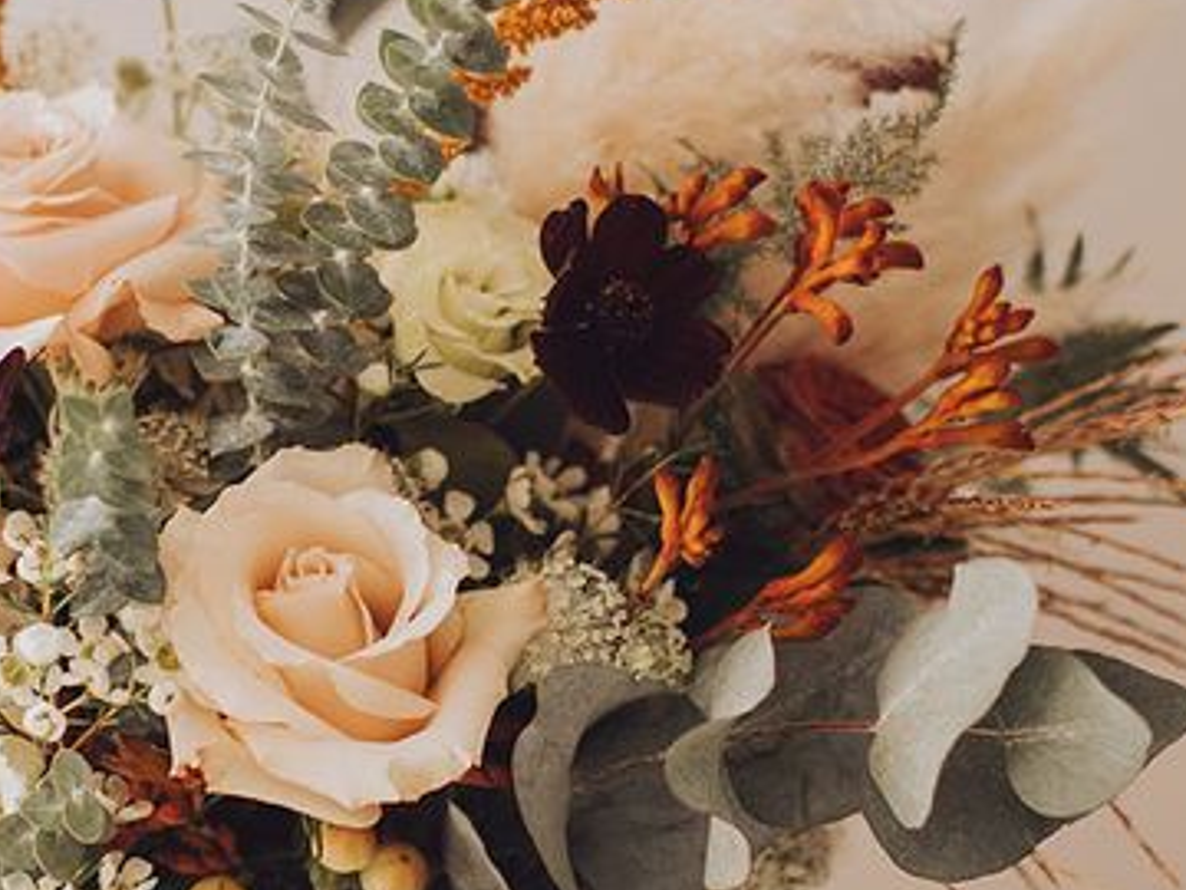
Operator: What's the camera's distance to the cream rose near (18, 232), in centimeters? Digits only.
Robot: 57.9
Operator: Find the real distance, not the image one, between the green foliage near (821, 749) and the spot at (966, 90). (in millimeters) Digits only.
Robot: 138
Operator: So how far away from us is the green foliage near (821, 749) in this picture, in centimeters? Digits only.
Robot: 57.8
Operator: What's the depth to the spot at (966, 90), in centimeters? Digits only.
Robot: 63.0
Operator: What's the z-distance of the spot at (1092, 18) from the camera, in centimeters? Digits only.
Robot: 63.8
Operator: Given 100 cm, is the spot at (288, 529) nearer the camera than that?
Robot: Yes.
